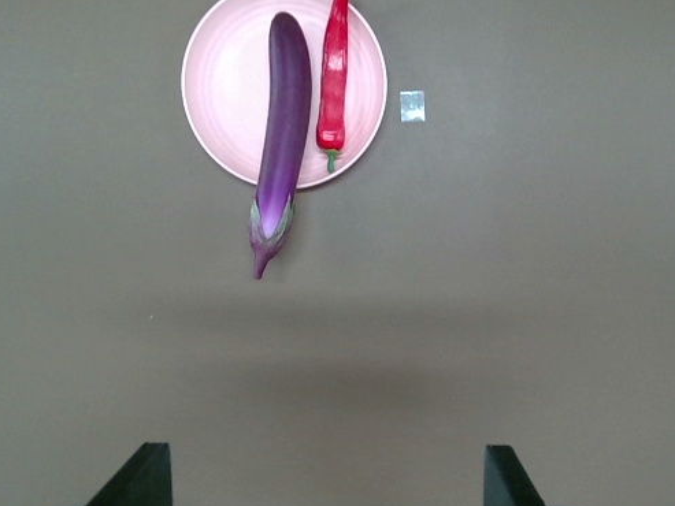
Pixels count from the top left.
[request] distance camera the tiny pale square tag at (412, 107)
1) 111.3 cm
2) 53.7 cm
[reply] 2)
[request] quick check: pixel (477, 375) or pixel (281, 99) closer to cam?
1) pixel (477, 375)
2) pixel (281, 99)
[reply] 2)
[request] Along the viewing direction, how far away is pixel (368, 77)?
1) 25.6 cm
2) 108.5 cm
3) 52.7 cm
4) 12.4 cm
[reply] 3)
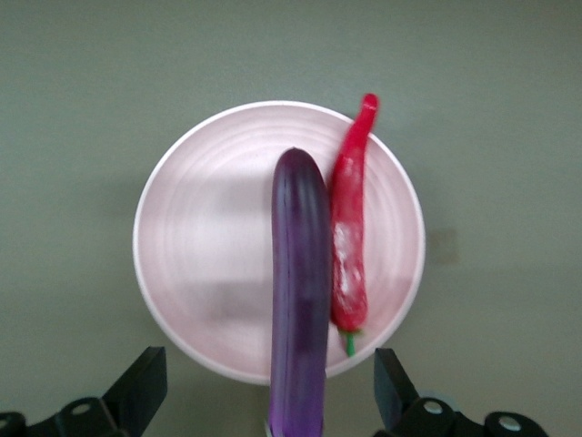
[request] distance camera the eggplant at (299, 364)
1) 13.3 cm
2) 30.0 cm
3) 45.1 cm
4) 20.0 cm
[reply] 4)
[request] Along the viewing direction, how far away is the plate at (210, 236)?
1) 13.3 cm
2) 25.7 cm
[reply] 2)
